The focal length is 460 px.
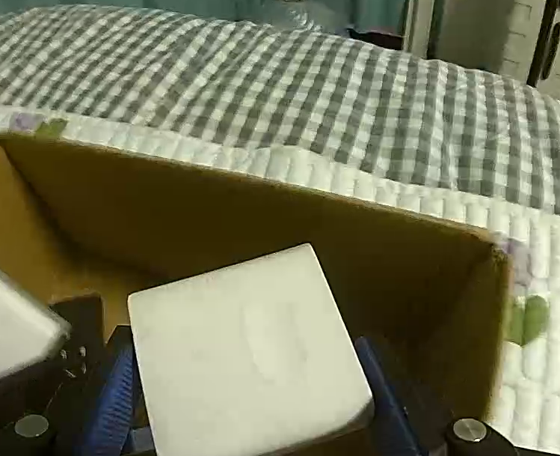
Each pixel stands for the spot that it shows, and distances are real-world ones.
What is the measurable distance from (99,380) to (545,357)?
223 mm

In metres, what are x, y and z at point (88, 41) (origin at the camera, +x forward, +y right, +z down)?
(0.424, -0.198, -0.195)

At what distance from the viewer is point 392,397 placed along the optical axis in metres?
0.086

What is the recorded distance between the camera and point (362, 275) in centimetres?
18.0

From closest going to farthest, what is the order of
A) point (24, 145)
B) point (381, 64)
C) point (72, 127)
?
point (24, 145) < point (72, 127) < point (381, 64)

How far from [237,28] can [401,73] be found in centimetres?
17.8

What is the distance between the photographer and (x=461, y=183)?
29.3cm

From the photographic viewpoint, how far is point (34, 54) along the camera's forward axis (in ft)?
1.349

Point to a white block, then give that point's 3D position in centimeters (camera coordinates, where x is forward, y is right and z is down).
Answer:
(248, 367), at (10.0, -0.7, 3.1)

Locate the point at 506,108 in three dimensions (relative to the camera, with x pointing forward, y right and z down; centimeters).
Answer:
(34.5, 19.1, -9.8)

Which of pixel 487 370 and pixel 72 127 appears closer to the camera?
pixel 487 370

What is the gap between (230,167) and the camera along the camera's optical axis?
308 mm

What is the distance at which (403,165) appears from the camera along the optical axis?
30.4 cm

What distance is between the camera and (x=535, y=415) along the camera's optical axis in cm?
19.3

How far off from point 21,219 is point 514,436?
0.894 ft

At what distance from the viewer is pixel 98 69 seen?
1.286 ft

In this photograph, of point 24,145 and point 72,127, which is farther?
point 72,127

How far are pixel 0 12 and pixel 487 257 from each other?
1238 mm
